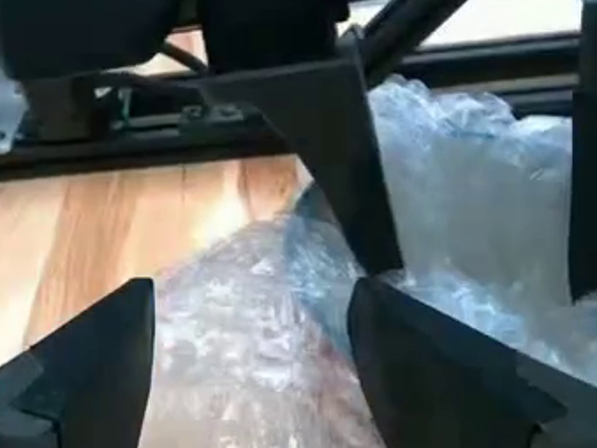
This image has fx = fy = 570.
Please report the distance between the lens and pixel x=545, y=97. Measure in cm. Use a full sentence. In this image, the depth of pixel x=545, y=97 is roughly 32.1 cm.
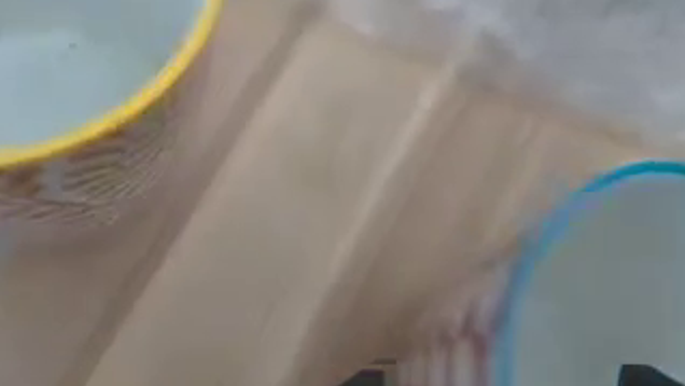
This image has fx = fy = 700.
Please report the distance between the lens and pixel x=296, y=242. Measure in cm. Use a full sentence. In this image, the depth of pixel x=296, y=242 is roughly 21.8 cm.
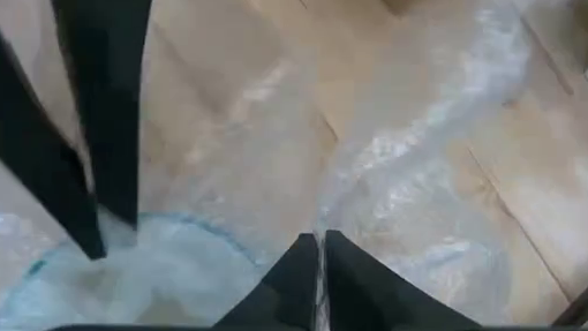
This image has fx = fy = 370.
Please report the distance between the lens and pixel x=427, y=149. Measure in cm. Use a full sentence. In this image, the depth of pixel x=427, y=149 is roughly 26.8 cm.
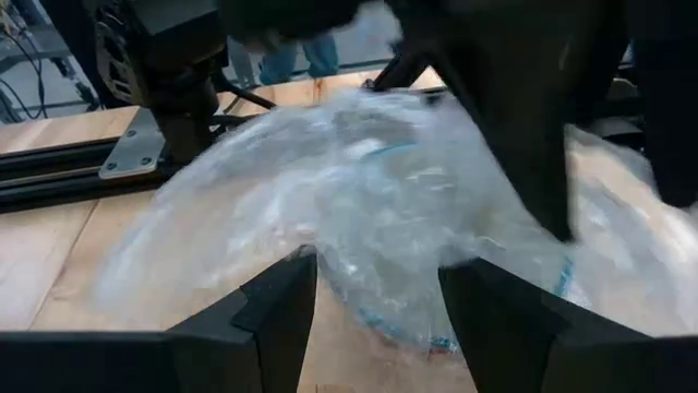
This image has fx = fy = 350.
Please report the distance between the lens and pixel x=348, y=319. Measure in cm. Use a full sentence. In this image, the depth of pixel x=348, y=319 is roughly 20.4 cm.
